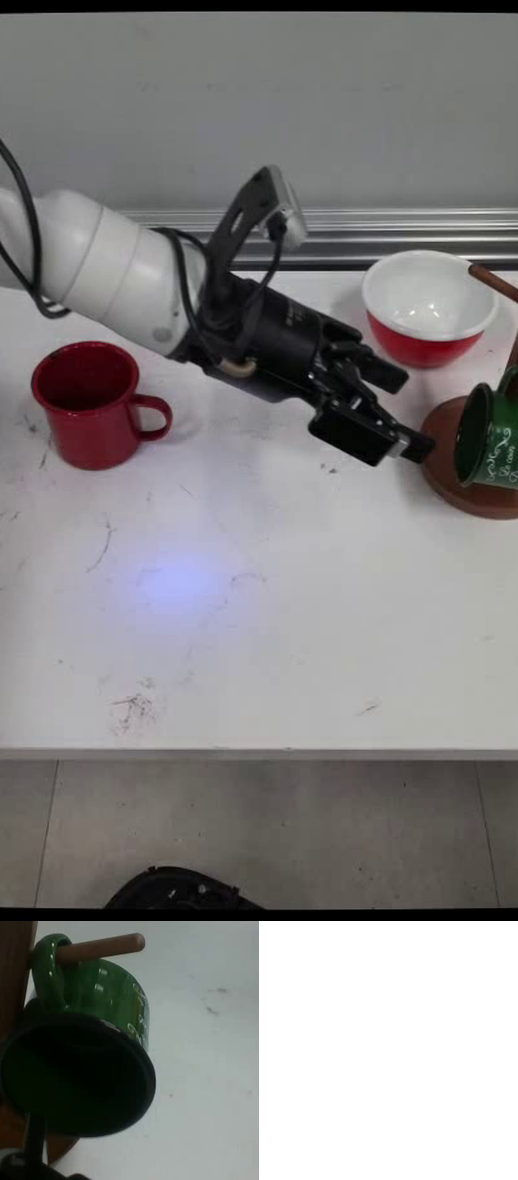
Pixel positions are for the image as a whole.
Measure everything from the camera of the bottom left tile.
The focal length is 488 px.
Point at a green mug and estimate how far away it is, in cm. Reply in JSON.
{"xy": [78, 1063], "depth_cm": 32.5}
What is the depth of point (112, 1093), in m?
0.297
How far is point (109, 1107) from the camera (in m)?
0.293
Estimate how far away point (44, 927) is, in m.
0.541
